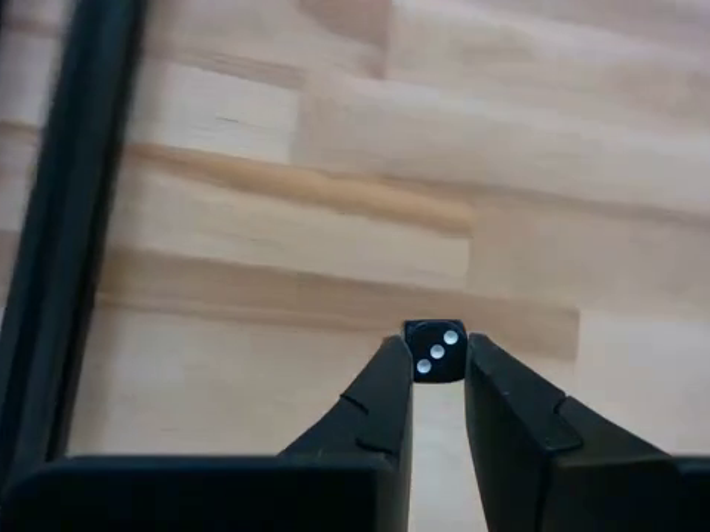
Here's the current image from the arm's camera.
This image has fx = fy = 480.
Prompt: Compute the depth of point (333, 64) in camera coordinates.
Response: The depth is 21.1 cm.

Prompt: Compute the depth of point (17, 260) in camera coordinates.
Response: The depth is 18.2 cm.

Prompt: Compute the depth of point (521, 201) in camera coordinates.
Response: The depth is 20.8 cm.

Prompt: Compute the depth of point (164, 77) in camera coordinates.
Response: The depth is 20.9 cm.

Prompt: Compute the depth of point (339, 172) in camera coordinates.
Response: The depth is 20.7 cm.

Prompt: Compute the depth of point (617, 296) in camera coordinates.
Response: The depth is 20.5 cm.

